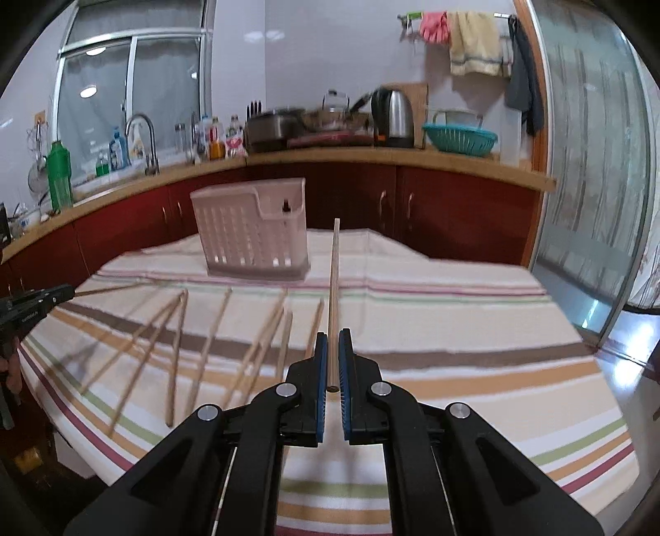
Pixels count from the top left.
Q: Who is nearer to the camera, pixel (149, 440) or pixel (525, 316)?
A: The closer one is pixel (149, 440).
Q: Need depth of pixel (184, 363) from the camera.
A: 9.3 in, roughly.
Q: Which is at a greater distance from the camera, pixel (201, 279) or pixel (257, 332)?
A: Pixel (201, 279).
Q: the depth at pixel (286, 249)?
A: I'd estimate 14.2 in.
Q: Find the distance between pixel (397, 199) and the camera.
A: Somewhere near 26.0 in.
Q: how far apart pixel (525, 316) and pixel (184, 363)
A: My estimate is 17.5 in.
